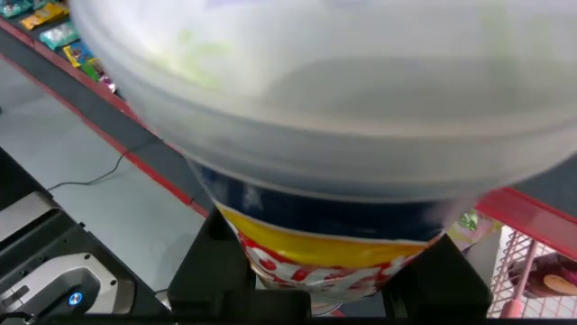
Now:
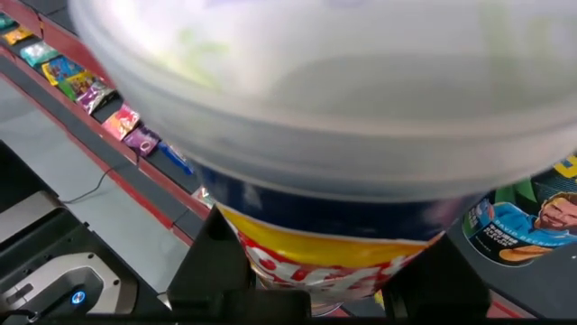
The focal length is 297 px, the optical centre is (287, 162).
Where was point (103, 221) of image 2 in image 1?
[122, 200]
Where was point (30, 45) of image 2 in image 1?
[48, 29]
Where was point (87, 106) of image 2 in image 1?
[109, 86]
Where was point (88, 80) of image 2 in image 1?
hidden
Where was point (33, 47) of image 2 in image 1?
[52, 31]
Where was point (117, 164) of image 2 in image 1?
[135, 145]
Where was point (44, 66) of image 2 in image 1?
[65, 48]
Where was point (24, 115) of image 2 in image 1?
[37, 101]
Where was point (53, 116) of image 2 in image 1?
[66, 101]
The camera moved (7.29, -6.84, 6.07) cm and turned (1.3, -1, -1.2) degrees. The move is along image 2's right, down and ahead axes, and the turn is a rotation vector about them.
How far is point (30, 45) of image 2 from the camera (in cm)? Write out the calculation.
Match in image 1: (48, 29)
Lens distortion: small
Without the rotation = (48, 29) rotated by (-1.3, 1, 1.2) degrees = (61, 34)
Shift in x = 61 - 30 = 31 px
Pixels from centre = 61 - 287 = -226 px
Depth = (focal length * move right - pixels from centre * move ahead) / shift = (297 * 7.29 - (-226) * 6.07) / 31 = (2165.13 - (-1371.82)) / 31 = 3536.95 / 31 = 114.1 cm
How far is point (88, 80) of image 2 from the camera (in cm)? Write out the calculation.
Match in image 1: hidden, so can't triangulate
Depth ~ 101.2 cm
